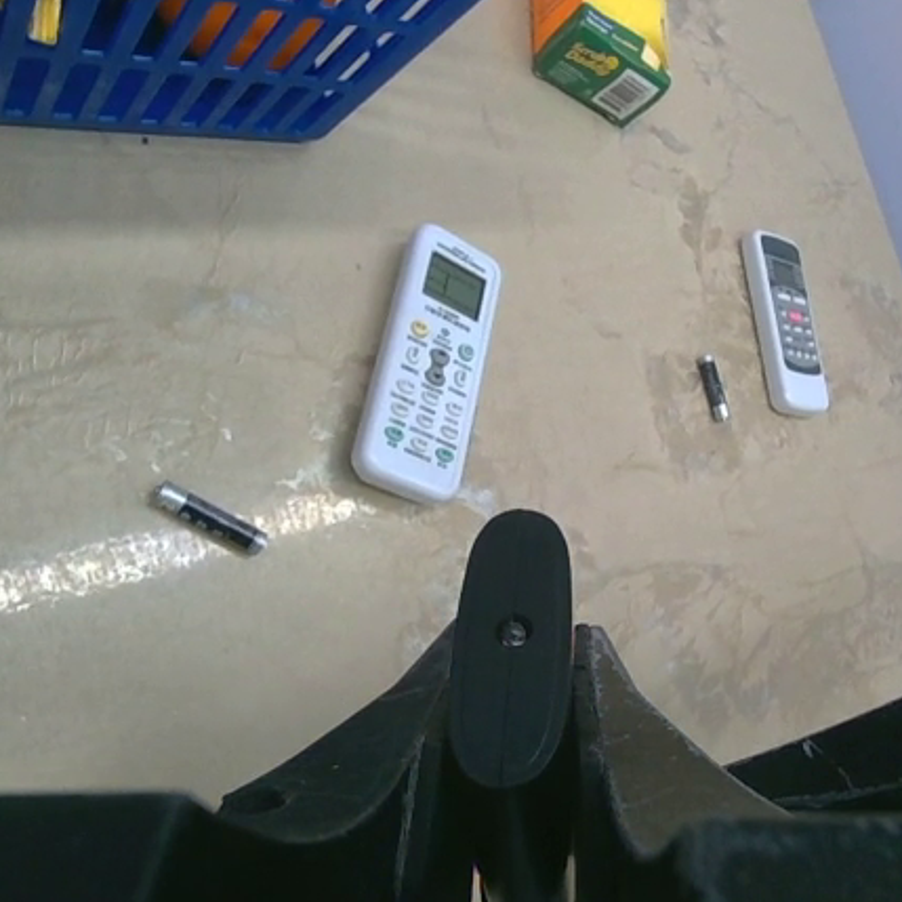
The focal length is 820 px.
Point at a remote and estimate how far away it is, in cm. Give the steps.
Location: (417, 421)
Edge pixels: (379, 352), (481, 376)
Span in the image = √((481 - 379)² + (376 - 352)²) = 105 px
Physical span ≈ 4.9 cm
Distance from the camera = focal length · physical span / span in the image = 820 · 4.9 / 105 = 38.3 cm
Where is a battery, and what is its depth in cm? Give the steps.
Location: (169, 499)
Edge pixels: (154, 490), (264, 548)
Span in the image = √((264 - 154)² + (548 - 490)²) = 124 px
Physical span ≈ 4.4 cm
Distance from the camera = focal length · physical span / span in the image = 820 · 4.4 / 124 = 29.1 cm
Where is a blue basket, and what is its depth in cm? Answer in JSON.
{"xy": [127, 68], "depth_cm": 27.6}
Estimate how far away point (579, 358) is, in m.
0.457
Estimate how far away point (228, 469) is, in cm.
32.0
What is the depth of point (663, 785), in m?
0.075
